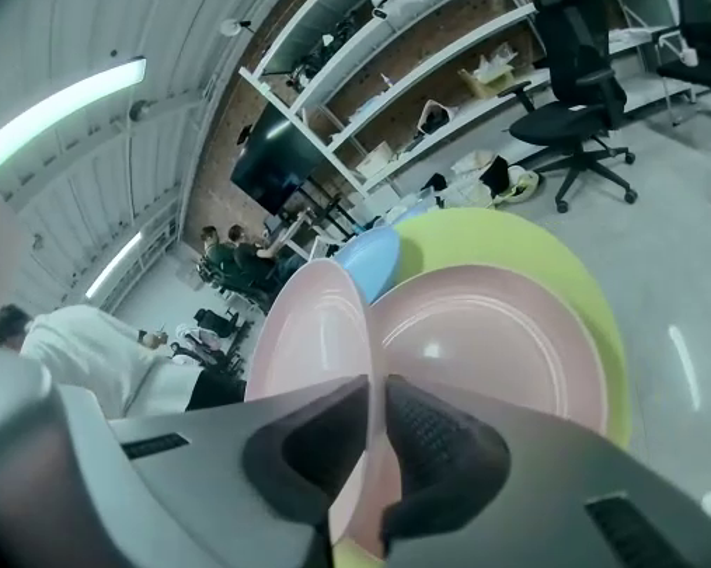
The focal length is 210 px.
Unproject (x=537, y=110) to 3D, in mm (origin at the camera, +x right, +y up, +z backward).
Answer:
(1014, 1004, -717)

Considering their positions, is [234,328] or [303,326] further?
[234,328]

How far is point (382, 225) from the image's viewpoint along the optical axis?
175.9cm

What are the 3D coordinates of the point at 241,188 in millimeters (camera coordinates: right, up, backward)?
(-1345, 1083, -2220)

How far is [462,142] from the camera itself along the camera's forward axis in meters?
1.564

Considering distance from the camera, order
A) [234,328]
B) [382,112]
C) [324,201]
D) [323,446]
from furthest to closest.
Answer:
[234,328] → [324,201] → [382,112] → [323,446]

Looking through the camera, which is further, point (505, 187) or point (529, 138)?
point (505, 187)

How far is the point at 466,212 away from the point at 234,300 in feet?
17.157

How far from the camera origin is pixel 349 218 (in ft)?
7.656

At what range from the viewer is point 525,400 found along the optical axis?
104 mm

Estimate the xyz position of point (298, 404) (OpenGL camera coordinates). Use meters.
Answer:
(-0.024, -0.049, -0.081)

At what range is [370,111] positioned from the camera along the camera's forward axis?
1181 mm

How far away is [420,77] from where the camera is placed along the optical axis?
1.285 m

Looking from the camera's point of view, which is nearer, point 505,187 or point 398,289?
point 398,289

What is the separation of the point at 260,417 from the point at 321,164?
2605 millimetres

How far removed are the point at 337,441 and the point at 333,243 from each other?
4.494 feet

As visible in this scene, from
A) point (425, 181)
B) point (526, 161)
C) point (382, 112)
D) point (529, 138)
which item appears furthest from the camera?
point (425, 181)

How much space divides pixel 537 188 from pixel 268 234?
9.490 feet

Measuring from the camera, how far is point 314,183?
2.101 metres

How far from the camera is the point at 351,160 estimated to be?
6.692ft

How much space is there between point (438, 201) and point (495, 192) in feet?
1.333

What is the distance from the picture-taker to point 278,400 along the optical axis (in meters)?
0.083

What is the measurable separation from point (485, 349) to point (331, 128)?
7.736 feet
